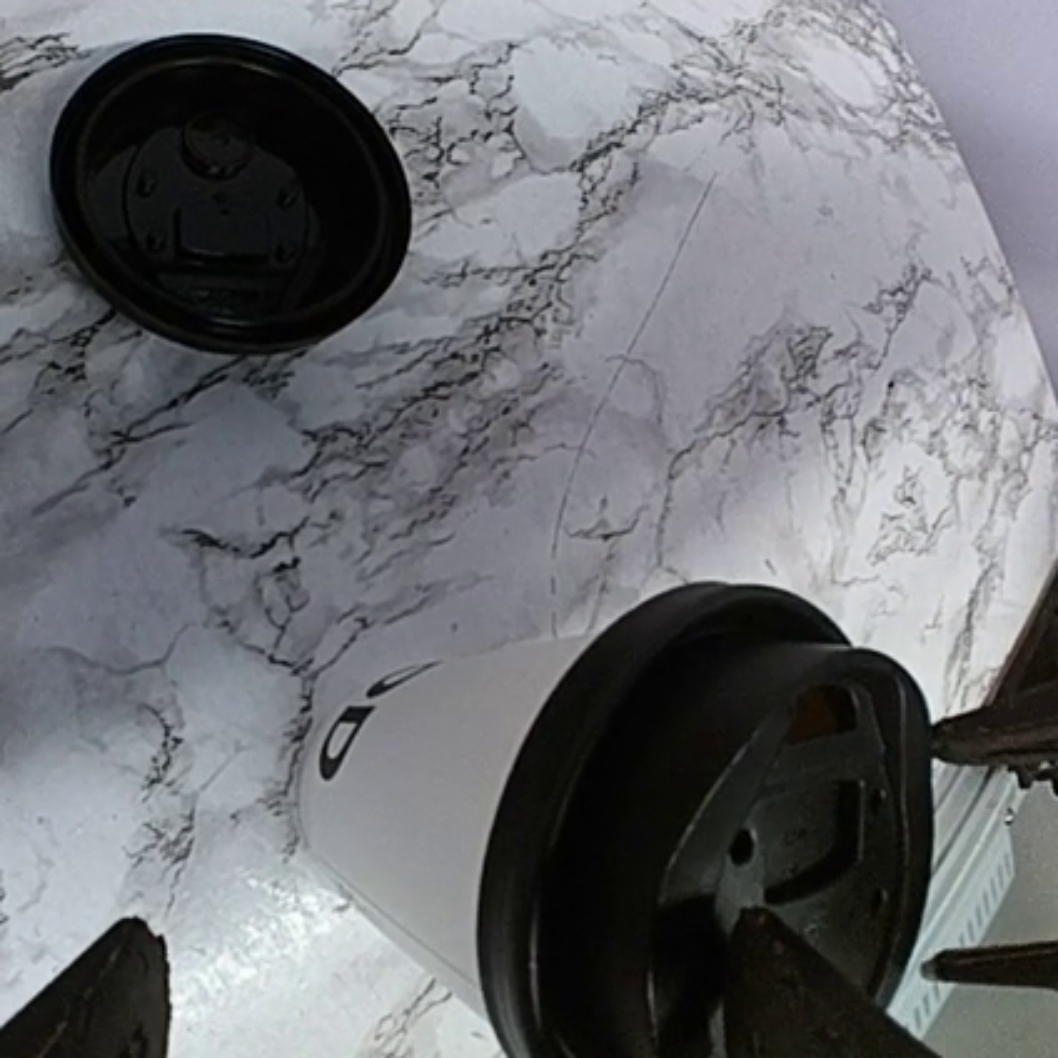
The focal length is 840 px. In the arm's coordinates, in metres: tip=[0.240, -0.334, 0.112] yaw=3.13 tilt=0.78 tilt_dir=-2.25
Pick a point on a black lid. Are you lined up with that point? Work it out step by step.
Black lid: at (233, 208)
Going straight down, the gripper lands at: (443, 963)
Error right in the image: about -0.001 m
Error up in the image: about 0.148 m
Image right, in the arm's axes = (cos(yaw), sin(yaw)) = (cos(3.13), sin(3.13)) = (-1.000, 0.012)
Image up, in the arm's axes = (-sin(yaw), cos(yaw)) = (-0.012, -1.000)
Move = error right * image right + error up * image up = -0.001 * (-1.000, 0.012) + 0.148 * (-0.012, -1.000) = (-0.001, -0.148) m
Goal = tip + move = (0.240, -0.334) + (-0.001, -0.148) = (0.239, -0.482) m
Length of the move = sqrt((-0.001)^2 + (-0.148)^2) = 0.148 m
Lined up (within 0.02 m)? 0.148 >= 0.02, so no
